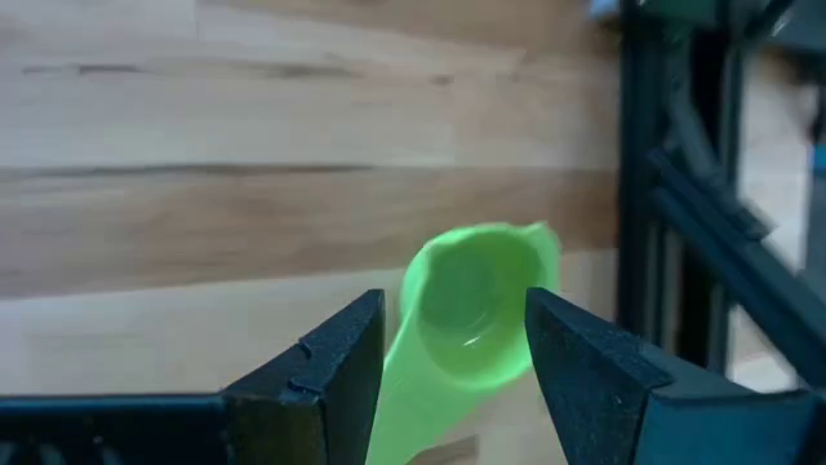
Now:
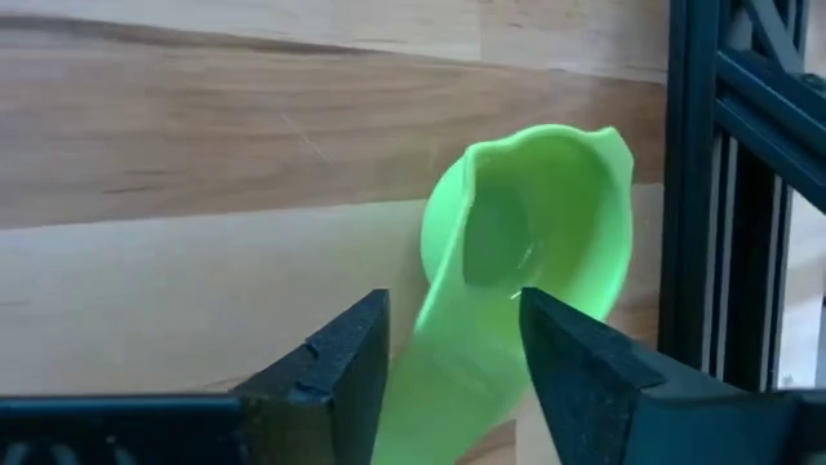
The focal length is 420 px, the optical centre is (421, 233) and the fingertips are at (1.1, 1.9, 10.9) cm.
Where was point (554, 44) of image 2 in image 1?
[517, 149]
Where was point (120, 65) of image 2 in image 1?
[207, 188]
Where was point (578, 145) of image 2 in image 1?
[511, 239]
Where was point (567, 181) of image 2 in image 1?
[513, 257]
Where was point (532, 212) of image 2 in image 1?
[490, 278]
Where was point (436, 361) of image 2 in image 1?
[400, 385]
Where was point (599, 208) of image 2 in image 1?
[533, 281]
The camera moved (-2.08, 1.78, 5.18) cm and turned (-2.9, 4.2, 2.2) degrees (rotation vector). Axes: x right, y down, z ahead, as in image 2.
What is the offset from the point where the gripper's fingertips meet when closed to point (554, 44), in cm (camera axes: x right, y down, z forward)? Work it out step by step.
Same point in image 1: (517, 149)
Lens distortion: small
With the camera's turn undone = (517, 149) rotated by (2.9, -4.2, -2.2) degrees = (482, 125)
Shift in y = 125 - 44 = 81 px
Pixels from centre = 125 - 233 = -108 px
Depth = (focal length × move down - pixels from centre × move ahead) / shift = (420 × 1.78 - (-108) × 5.18) / 81 = (747.6 - (-559.44)) / 81 = 1307.04 / 81 = 16.1 cm
Right of the camera = (x - centre x) × depth / focal length = (554 - 421) × 16.1 / 420 = 5.1 cm
Down from the camera = (y - centre y) × depth / focal length = (44 - 233) × 16.1 / 420 = -7.2 cm
From the fingertips = (right, down, depth) - fingertips = (5.1, -7.2, 16.1) - (1.1, 1.9, 10.9) = (4.0, -9.1, 5.2) cm
Between the fingers? no
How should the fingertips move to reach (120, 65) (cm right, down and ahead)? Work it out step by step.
Same point in image 1: (207, 188)
Lens distortion: small
With the camera's turn undone = (207, 188) rotated by (2.9, -4.2, -2.2) degrees = (163, 173)
Shift in y = 173 - 65 = 108 px
Pixels from centre = 173 - 233 = -60 px
Depth = (focal length × move down - pixels from centre × move ahead) / shift = (420 × 1.78 - (-60) × 5.18) / 108 = (747.6 - (-310.8)) / 108 = 1058.4 / 108 = 9.8 cm
Right of the camera = (x - centre x) × depth / focal length = (120 - 421) × 9.8 / 420 = -7.0 cm
Down from the camera = (y - centre y) × depth / focal length = (65 - 233) × 9.8 / 420 = -3.9 cm
From the fingertips = (right, down, depth) - fingertips = (-7.0, -3.9, 9.8) - (1.1, 1.9, 10.9) = (-8.1, -5.8, -1.1) cm
Between the fingers? no
